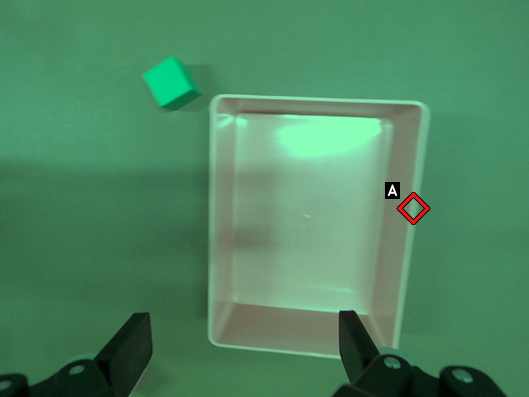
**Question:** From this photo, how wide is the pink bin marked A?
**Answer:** 24.8 centimetres

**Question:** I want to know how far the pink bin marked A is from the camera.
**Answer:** 37.0 centimetres

